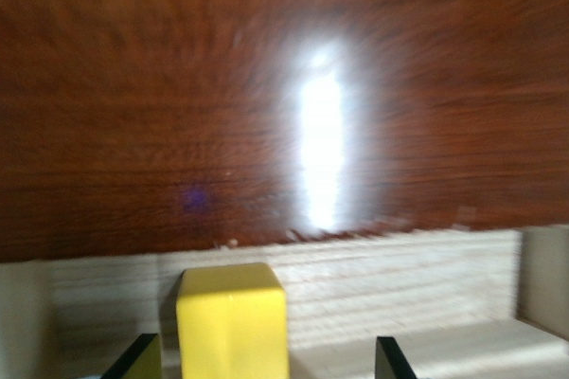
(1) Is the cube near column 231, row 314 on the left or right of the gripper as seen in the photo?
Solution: Left
